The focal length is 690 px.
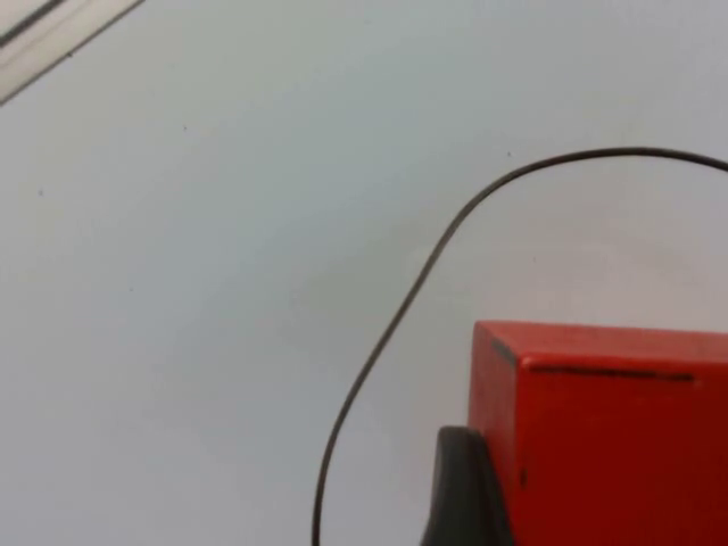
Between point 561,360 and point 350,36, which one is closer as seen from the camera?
point 561,360

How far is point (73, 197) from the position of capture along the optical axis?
0.150m

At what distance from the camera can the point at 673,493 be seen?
0.298ft

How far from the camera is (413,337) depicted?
14.5cm

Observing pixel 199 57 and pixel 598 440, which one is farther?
pixel 199 57

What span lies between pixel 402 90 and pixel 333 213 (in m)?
0.029

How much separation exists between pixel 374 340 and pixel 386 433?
2.0 centimetres

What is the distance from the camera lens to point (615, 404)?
90mm

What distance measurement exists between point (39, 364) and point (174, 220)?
0.043 meters

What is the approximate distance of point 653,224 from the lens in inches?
5.54

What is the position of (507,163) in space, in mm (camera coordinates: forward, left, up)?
(143, -30, 27)

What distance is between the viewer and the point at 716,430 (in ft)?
0.295

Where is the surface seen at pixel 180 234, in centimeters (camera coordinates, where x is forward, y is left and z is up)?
(14.8, 3.9, 1.2)

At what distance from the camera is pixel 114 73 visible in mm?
149

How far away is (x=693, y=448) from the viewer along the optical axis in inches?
3.55

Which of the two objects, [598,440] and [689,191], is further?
[689,191]

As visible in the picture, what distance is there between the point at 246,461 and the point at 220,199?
0.056 meters

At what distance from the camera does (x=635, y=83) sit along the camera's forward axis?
14.1cm

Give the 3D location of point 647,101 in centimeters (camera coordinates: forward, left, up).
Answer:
(14.0, -5.7, 3.8)

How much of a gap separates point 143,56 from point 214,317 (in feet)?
0.189

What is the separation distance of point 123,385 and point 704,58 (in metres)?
0.137
